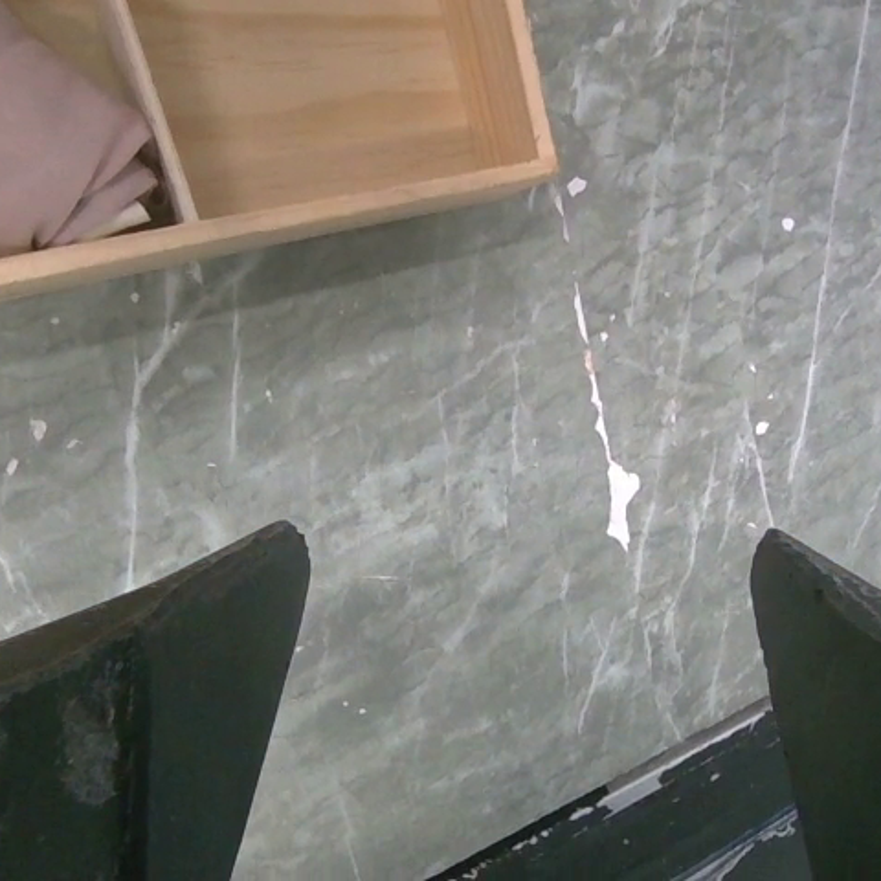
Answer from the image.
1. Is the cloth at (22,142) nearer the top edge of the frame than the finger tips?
Yes.
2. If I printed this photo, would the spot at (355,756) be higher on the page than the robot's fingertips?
No.
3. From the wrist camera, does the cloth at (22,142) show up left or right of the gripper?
Left!
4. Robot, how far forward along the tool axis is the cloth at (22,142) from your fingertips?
About 9.0 cm along the axis.
